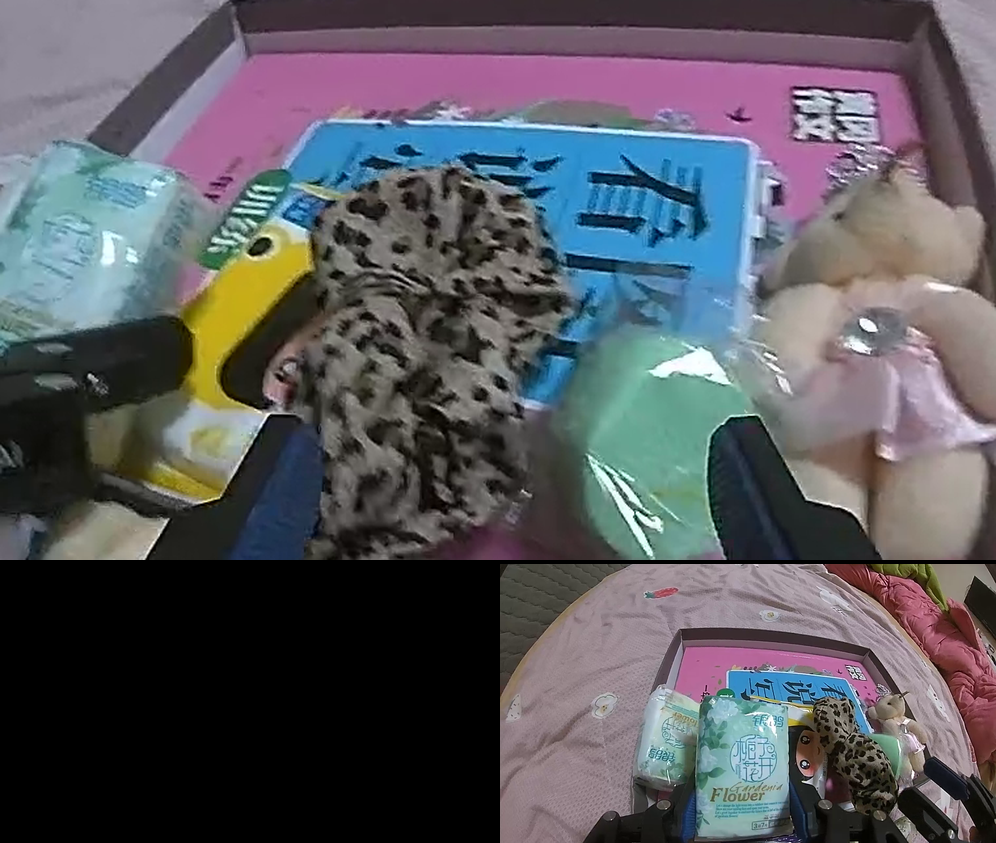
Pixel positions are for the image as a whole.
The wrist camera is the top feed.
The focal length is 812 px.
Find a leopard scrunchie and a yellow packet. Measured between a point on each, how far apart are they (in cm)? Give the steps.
Leopard scrunchie: pixel (424, 360), depth ~ 15.5 cm
Yellow packet: pixel (246, 320), depth ~ 21.7 cm
Gap across the image ~ 5.8 cm
Depth gap = 21.7 - 15.5 = 6.2 cm
Total distance = sqrt(gap across the image**2 + depth gap**2) = sqrt(5.8**2 + 6.2**2) = 8.5 cm
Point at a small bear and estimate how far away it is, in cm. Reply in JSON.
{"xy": [895, 360], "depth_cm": 15.8}
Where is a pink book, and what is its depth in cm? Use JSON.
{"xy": [627, 97], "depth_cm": 29.6}
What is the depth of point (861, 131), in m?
0.262
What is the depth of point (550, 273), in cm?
19.6
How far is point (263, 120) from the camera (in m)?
0.321
